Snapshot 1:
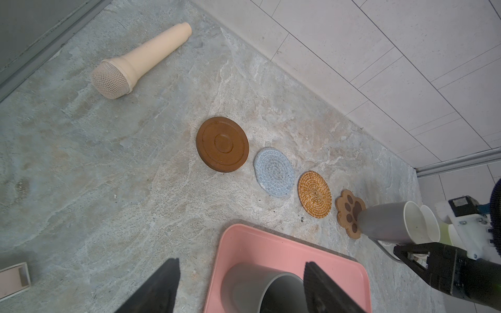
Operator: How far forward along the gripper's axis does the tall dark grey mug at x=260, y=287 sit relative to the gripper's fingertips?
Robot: 0.055m
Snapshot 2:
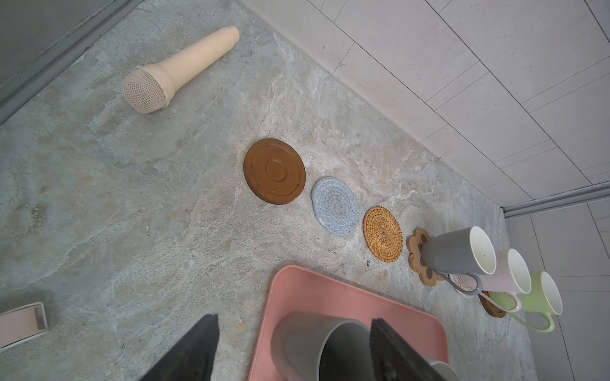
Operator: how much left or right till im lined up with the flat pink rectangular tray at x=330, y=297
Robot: 0.053m right
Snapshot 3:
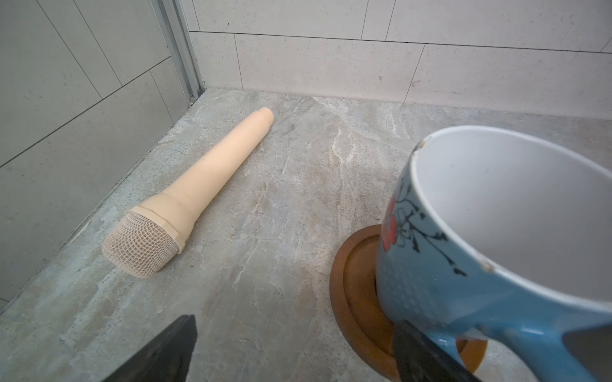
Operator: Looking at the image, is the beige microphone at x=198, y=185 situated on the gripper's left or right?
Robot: left
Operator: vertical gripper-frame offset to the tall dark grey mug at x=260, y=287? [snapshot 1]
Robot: 0.117m down
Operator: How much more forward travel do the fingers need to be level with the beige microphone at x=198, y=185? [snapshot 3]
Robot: 0.119m
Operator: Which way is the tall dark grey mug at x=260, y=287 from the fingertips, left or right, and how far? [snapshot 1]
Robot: 0.019m right
